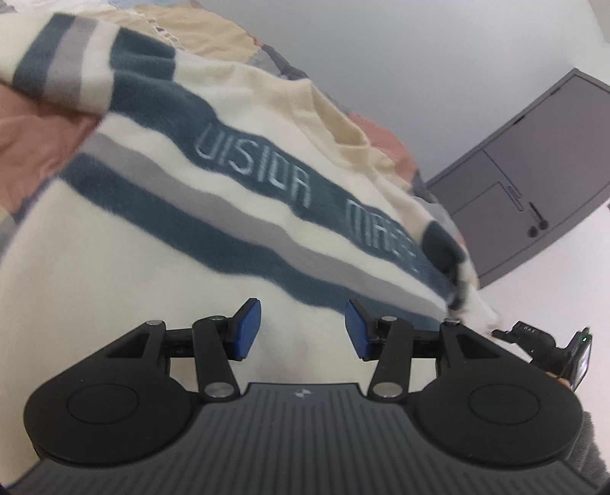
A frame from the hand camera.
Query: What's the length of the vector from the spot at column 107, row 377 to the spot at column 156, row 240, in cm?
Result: ~12.1cm
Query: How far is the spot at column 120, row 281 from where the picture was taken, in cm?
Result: Roughly 13.2cm from the viewpoint.
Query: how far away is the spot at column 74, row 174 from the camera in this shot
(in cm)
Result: The spot at column 74, row 174 sits about 13.5cm away.
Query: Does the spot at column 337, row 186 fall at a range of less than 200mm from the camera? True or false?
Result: false
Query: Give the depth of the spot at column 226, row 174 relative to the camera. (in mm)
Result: 240mm from the camera.
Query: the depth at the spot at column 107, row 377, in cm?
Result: Depth: 5.4cm.
